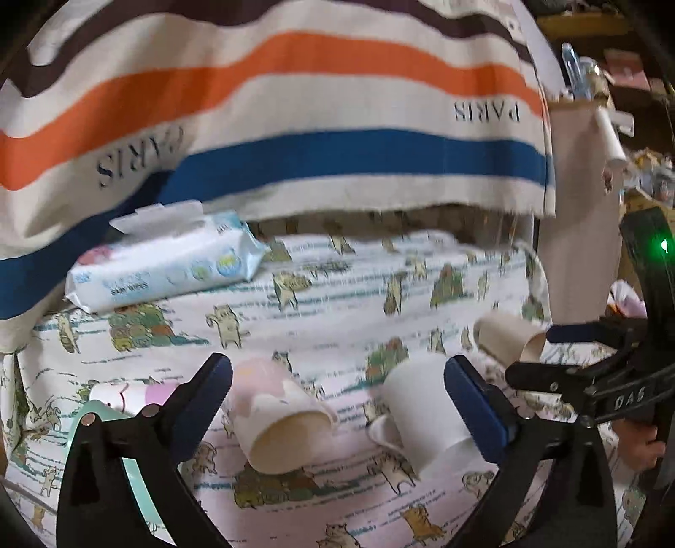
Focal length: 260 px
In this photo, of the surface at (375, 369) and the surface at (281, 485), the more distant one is the surface at (375, 369).
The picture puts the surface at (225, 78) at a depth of 22.7 cm.
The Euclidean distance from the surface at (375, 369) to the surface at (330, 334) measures 9.6 cm.
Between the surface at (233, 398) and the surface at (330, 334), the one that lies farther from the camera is the surface at (330, 334).
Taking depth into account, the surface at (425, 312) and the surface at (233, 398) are 27.4 cm apart.
